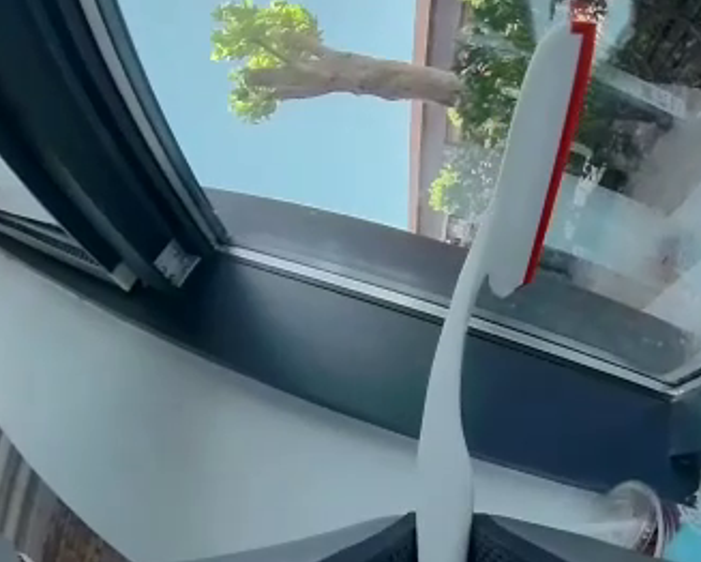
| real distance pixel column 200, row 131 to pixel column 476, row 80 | 0.26 m |
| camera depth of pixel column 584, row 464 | 0.21 m |
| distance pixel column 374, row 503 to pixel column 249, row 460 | 0.14 m |
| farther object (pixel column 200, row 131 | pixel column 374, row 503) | Pixel column 200, row 131 |
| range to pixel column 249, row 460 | 0.32 m |
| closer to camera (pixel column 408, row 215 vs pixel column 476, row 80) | Pixel column 476, row 80 |
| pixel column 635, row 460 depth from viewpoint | 0.20 m |
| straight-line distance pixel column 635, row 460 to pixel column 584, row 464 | 0.06 m |
